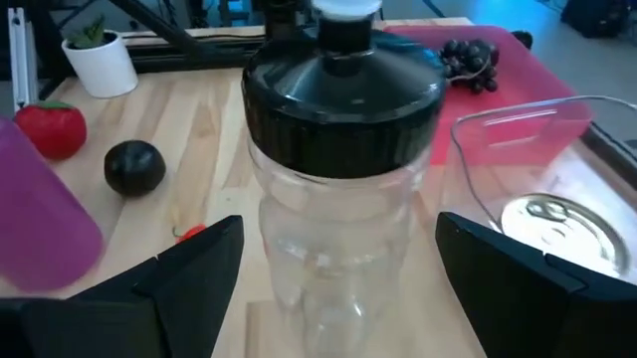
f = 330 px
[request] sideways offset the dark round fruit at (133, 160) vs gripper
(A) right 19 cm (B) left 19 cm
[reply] B
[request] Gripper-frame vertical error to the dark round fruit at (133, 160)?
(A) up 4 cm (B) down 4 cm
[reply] B
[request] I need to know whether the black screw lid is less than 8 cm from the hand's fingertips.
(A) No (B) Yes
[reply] B
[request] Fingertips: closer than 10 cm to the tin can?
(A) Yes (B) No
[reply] B
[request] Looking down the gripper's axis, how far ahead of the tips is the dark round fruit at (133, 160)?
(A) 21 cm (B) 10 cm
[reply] A
